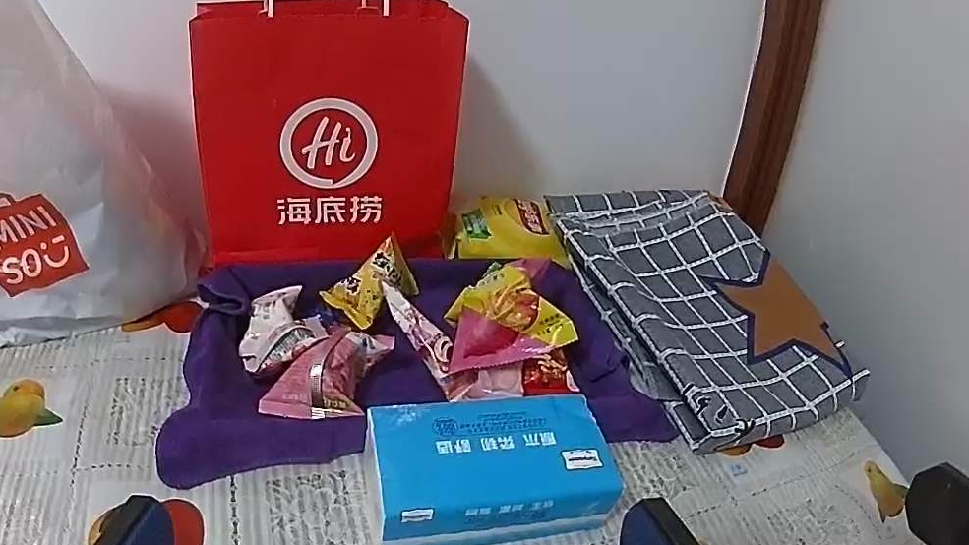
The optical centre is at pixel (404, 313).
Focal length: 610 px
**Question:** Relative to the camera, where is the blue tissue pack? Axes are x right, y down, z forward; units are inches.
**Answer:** [1.8, 3.2, 14.0]

